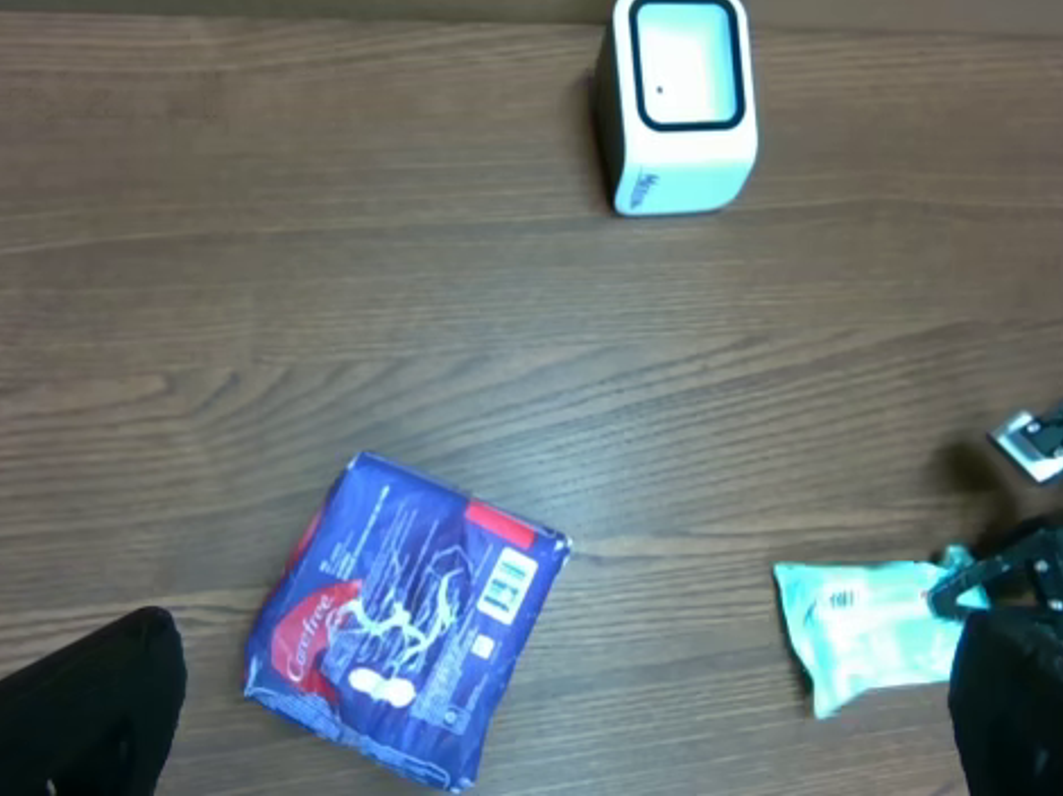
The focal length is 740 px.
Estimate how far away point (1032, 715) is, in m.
0.072
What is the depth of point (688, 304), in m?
0.490
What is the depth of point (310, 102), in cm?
48.4
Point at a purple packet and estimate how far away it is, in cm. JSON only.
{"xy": [403, 604], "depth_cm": 34.4}
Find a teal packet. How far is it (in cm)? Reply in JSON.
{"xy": [871, 638], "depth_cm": 42.1}
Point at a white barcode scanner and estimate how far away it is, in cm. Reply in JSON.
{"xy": [675, 109], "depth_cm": 45.0}
